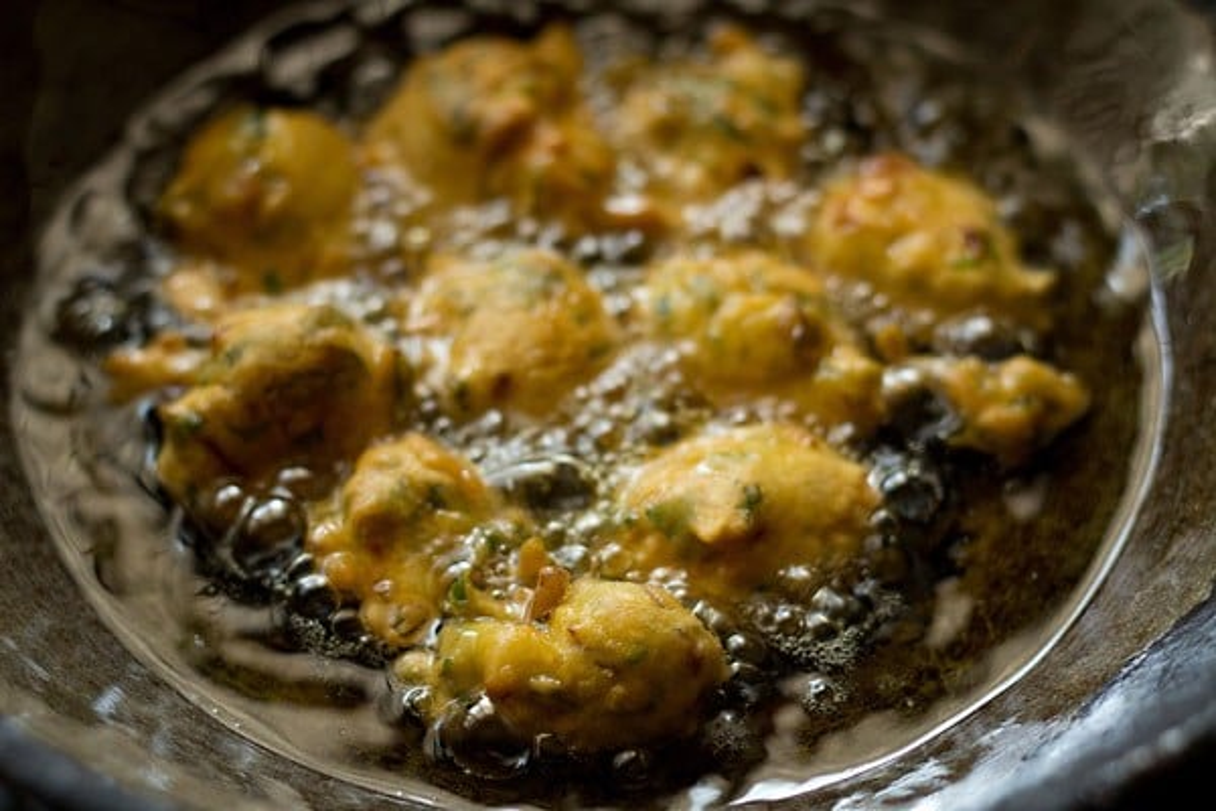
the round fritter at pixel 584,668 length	0.053 meters
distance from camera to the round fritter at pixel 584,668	0.357 meters
